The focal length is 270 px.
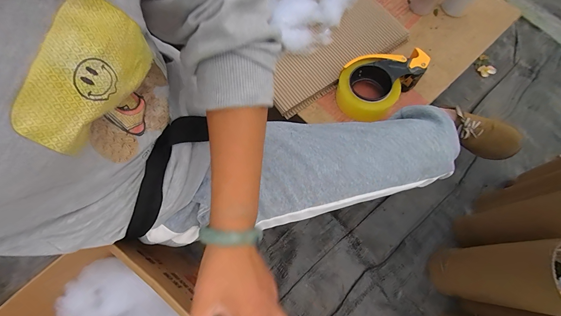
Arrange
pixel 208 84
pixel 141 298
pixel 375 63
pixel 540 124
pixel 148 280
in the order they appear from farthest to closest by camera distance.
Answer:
1. pixel 540 124
2. pixel 375 63
3. pixel 141 298
4. pixel 148 280
5. pixel 208 84

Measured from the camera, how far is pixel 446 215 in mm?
688

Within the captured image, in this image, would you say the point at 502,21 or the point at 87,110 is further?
the point at 502,21

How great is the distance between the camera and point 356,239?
2.122 ft

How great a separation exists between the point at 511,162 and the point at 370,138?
645 millimetres

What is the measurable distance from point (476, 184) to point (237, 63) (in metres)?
0.776

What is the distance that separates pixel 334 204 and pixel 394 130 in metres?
0.140

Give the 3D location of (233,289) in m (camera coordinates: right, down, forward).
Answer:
(-0.039, 0.109, 0.226)

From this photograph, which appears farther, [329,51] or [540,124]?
[540,124]

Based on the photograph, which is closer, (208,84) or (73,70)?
(73,70)

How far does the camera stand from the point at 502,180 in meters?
0.721

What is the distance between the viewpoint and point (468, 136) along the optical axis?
664 mm

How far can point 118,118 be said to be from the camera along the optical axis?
0.242m

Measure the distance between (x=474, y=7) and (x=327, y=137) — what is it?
52.5 cm

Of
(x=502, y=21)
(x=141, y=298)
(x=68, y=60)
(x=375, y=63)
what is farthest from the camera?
(x=502, y=21)

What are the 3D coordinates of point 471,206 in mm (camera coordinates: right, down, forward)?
(489, 125, 674)

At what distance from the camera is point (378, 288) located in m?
0.611

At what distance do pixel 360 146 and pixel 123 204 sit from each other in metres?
0.303

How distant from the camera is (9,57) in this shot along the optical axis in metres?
0.137

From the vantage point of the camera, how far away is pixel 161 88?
280 millimetres

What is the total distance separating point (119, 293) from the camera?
0.430m

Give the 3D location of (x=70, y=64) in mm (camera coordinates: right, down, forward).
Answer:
(-115, -51, 154)
